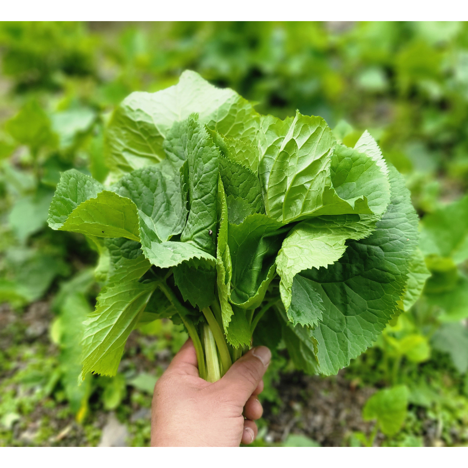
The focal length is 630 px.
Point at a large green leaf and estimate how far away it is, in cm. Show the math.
Location: (365, 283)
Opposite edges: (323, 373), (408, 193)
Apparent size = sqrt((408 - 323)**2 + (373 - 193)**2) = 199 px
Actual size ~ 15.1 cm
Distance from the camera = focal length * actual size / apparent size = 630 * 15.1 / 199 = 47.8 cm
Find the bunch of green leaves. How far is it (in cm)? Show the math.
Location: (239, 229)
Opposite edges: (57, 189), (408, 265)
Apparent size = sqrt((408 - 57)**2 + (265 - 189)**2) = 359 px
Actual size ~ 27.3 cm
Distance from the camera = focal length * actual size / apparent size = 630 * 27.3 / 359 = 47.9 cm
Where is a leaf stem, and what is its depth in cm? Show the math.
Location: (187, 325)
Opposite edges: (165, 282), (205, 377)
Apparent size = sqrt((205 - 165)**2 + (377 - 282)**2) = 103 px
Actual size ~ 8.5 cm
Distance from the camera = focal length * actual size / apparent size = 630 * 8.5 / 103 = 52.0 cm
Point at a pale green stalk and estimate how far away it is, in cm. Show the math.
Location: (218, 340)
Opposite edges: (207, 307), (227, 371)
Apparent size = sqrt((227 - 207)**2 + (371 - 307)**2) = 67 px
Actual size ~ 5.5 cm
Distance from the camera = focal length * actual size / apparent size = 630 * 5.5 / 67 = 51.7 cm
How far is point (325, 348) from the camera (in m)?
0.47
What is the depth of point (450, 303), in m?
0.68
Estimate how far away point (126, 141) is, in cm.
55.9
